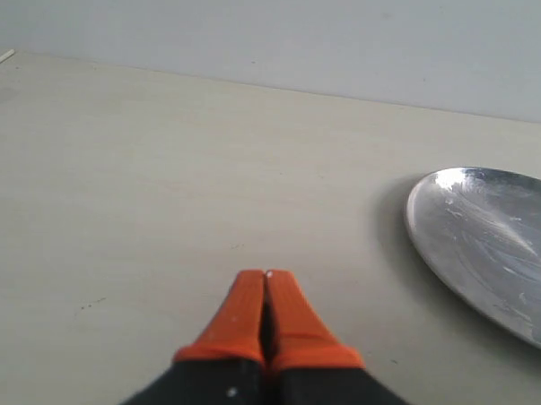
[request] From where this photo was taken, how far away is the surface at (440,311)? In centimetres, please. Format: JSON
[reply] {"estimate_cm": 35.0}
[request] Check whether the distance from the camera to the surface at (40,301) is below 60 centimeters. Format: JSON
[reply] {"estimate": true}
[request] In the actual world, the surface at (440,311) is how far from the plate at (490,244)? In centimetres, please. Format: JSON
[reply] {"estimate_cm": 11.4}
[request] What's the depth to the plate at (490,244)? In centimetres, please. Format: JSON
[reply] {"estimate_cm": 42.3}
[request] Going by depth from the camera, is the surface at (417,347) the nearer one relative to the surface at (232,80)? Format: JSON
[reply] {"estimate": true}
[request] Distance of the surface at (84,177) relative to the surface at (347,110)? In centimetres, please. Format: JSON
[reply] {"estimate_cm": 36.6}
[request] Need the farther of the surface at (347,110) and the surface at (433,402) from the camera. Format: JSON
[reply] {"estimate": "surface at (347,110)"}
